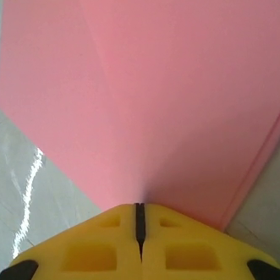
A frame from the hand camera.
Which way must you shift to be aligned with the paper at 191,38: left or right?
right
